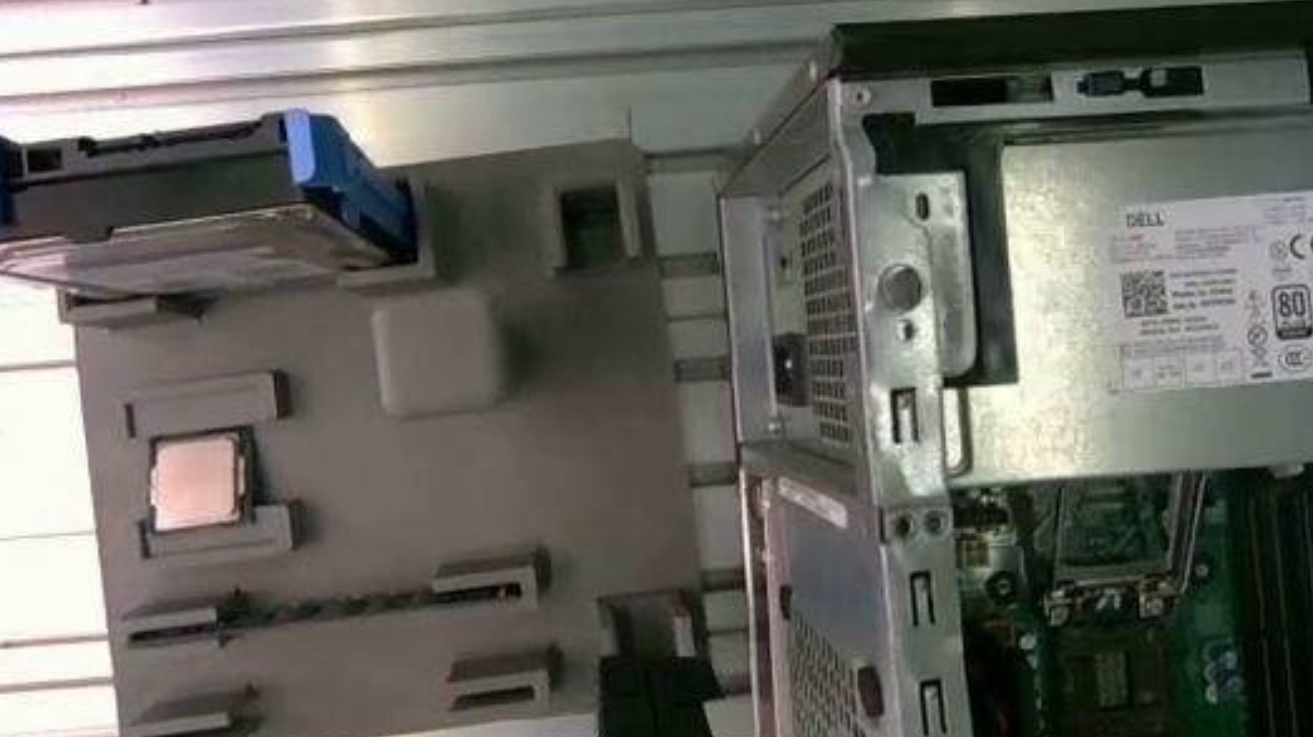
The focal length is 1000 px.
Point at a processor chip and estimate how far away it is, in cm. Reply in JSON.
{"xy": [194, 481], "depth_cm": 35.6}
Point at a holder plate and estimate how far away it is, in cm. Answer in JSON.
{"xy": [494, 433], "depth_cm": 37.0}
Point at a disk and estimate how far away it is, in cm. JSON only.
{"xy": [116, 194], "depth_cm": 22.3}
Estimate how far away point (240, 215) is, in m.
0.224
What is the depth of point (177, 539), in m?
0.357
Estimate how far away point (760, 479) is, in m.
0.337
